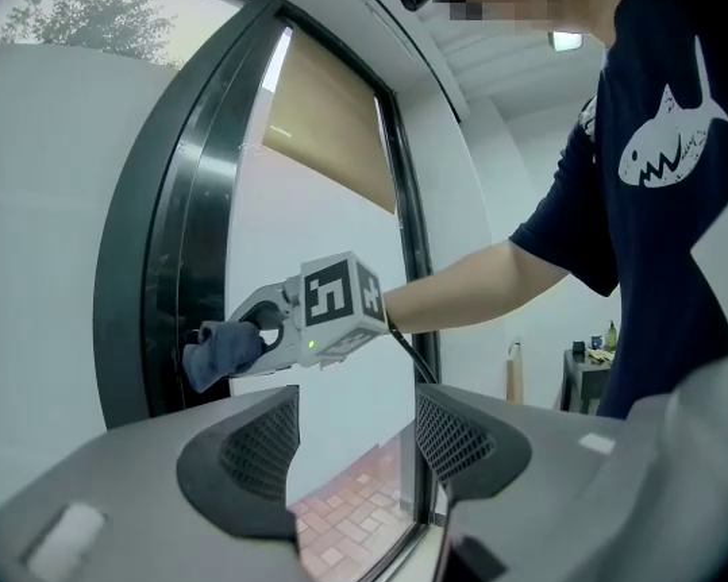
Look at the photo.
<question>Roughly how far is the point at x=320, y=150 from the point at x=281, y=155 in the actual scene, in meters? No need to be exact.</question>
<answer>They're about 0.14 meters apart.</answer>
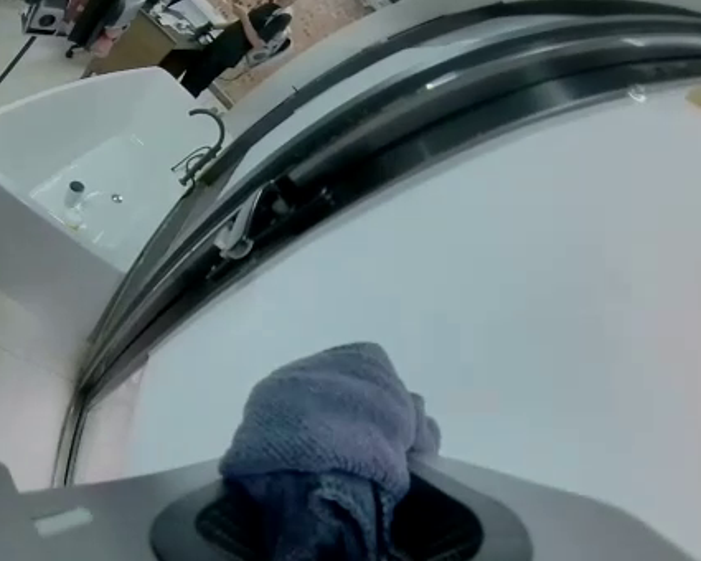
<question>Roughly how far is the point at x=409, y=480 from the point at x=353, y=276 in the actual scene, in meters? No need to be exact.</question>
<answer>They're about 0.14 meters apart.</answer>
